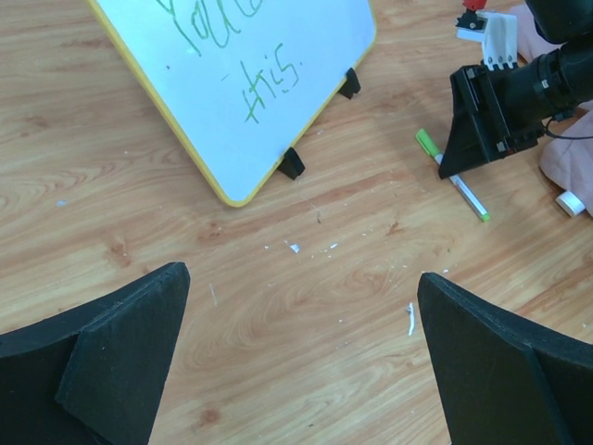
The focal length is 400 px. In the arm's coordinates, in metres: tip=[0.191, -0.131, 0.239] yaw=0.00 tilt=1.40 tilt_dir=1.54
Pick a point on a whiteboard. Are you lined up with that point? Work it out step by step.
Whiteboard: at (240, 64)
Where the gripper would land, going straight down: (258, 377)
Offset right in the picture ~ -0.044 m
Offset up in the picture ~ 0.249 m
Picture right, in the arm's axes = (cos(yaw), sin(yaw)) = (cos(0.00), sin(0.00)) = (1.000, 0.000)
Picture up, in the arm's axes = (-sin(yaw), cos(yaw)) = (0.000, 1.000)
Move = offset right * picture right + offset up * picture up = -0.044 * (1.000, 0.000) + 0.249 * (0.000, 1.000) = (-0.044, 0.249) m
New position = tip + move = (0.191, -0.131) + (-0.044, 0.249) = (0.147, 0.118) m
Distance to move = sqrt((-0.044)**2 + 0.249**2) = 0.253 m
Lined up (within 0.02 m)? 0.253 >= 0.02, so no
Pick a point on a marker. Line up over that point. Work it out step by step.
Marker: at (422, 138)
Where the gripper would land, going straight down: (258, 377)
Offset right in the picture ~ 0.184 m
Offset up in the picture ~ 0.293 m
Picture right, in the arm's axes = (cos(yaw), sin(yaw)) = (cos(0.00), sin(0.00)) = (1.000, 0.000)
Picture up, in the arm's axes = (-sin(yaw), cos(yaw)) = (0.000, 1.000)
Move = offset right * picture right + offset up * picture up = 0.184 * (1.000, 0.000) + 0.293 * (0.000, 1.000) = (0.184, 0.293) m
New position = tip + move = (0.191, -0.131) + (0.184, 0.293) = (0.375, 0.162) m
Distance to move = sqrt(0.184**2 + 0.293**2) = 0.346 m
Lined up before the move (within 0.02 m)? 0.346 >= 0.02, so no
